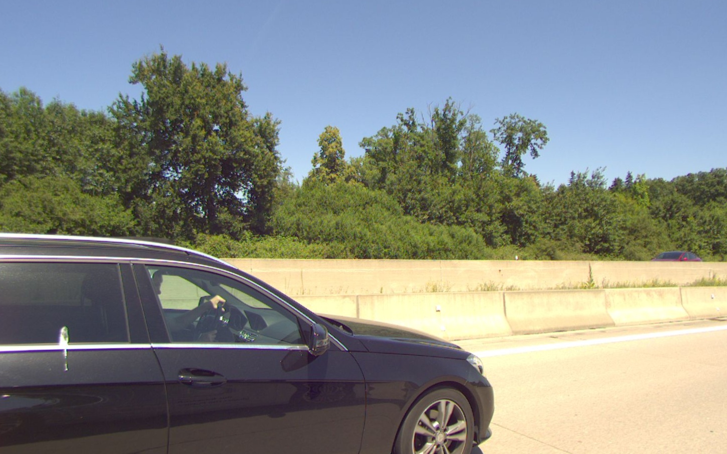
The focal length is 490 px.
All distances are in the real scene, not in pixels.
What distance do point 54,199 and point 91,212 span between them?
263cm

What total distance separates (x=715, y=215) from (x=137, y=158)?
242ft

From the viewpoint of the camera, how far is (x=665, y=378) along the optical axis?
6209 millimetres

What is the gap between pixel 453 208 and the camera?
159ft

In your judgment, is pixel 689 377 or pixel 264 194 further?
pixel 264 194

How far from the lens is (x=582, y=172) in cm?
5882

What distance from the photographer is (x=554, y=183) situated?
193ft

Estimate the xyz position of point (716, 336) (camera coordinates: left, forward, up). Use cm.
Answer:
(-651, 960, -195)

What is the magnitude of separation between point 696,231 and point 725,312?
64.6 m

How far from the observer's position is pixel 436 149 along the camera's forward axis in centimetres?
8130

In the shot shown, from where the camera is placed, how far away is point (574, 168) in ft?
195

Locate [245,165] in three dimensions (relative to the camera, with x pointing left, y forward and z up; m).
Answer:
(10.49, 42.93, 5.24)

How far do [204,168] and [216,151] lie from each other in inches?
73.6

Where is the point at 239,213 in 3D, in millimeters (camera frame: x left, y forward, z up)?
(10318, 40244, 1104)

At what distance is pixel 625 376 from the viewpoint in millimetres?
6046

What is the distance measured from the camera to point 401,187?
154 feet

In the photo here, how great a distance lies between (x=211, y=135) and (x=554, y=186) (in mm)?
40701

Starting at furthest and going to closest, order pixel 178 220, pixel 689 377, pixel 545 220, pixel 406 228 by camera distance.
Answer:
pixel 545 220, pixel 406 228, pixel 178 220, pixel 689 377

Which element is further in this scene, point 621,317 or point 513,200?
point 513,200

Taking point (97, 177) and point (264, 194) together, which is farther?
point (97, 177)

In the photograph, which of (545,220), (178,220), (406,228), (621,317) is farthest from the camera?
(545,220)

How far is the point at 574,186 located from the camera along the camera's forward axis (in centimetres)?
5956

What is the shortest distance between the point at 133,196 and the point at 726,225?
8162 centimetres
